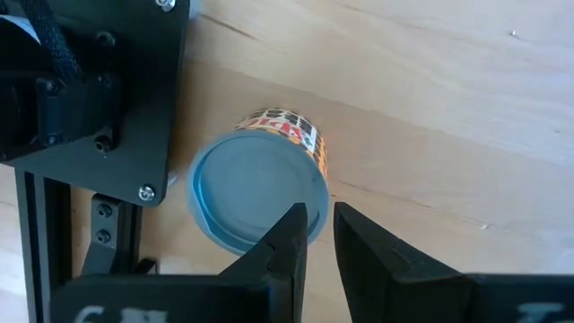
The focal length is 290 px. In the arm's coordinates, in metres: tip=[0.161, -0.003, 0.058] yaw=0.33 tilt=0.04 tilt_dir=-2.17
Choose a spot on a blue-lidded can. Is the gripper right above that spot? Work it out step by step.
Blue-lidded can: at (256, 192)
Spot straight below the gripper: (314, 195)
Gap right in the image ~ -0.026 m
Gap up in the image ~ -0.002 m
Image right, in the arm's axes = (cos(yaw), sin(yaw)) = (cos(0.33), sin(0.33)) = (0.946, 0.324)
Image up, in the arm's axes = (-sin(yaw), cos(yaw)) = (-0.324, 0.946)
Move = gap right * image right + gap up * image up = -0.026 * (0.946, 0.324) + (-0.002) * (-0.324, 0.946) = (-0.024, -0.010) m
New position = tip + move = (0.161, -0.003) + (-0.024, -0.010) = (0.137, -0.013) m
Distance to move = sqrt((-0.024)**2 + (-0.010)**2) = 0.026 m
Lined up (within 0.02 m)? 0.026 >= 0.02, so no
